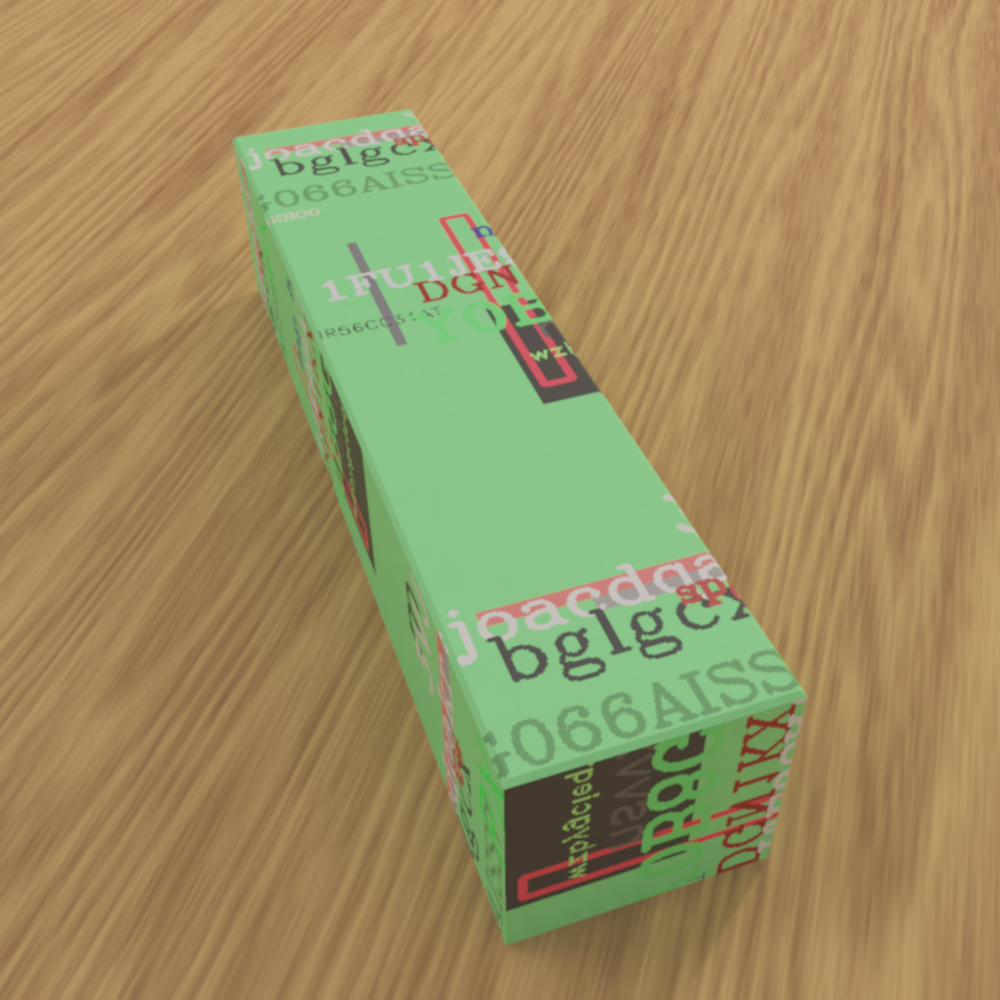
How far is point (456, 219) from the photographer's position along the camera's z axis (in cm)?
24.5

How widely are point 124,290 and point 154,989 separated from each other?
181 millimetres

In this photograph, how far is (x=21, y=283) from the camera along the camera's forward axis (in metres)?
0.302

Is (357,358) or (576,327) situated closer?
(357,358)

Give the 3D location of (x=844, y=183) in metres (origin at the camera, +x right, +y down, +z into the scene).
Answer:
(0.093, -0.086, 0.335)

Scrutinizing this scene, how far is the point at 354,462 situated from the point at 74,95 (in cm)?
23.6

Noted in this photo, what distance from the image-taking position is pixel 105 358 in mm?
279

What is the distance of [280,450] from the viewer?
255 mm

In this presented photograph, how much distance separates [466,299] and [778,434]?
75 millimetres

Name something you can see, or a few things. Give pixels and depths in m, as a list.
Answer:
- box (514, 540): 0.178 m

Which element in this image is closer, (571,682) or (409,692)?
(571,682)

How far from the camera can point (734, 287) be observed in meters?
0.298

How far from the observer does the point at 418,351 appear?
8.37 inches

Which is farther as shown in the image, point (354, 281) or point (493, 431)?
point (354, 281)

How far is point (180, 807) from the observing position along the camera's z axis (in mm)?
192

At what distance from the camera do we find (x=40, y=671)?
8.35 inches

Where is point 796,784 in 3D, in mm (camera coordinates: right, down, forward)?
(46, 45, 194)

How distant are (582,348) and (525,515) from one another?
0.347 ft
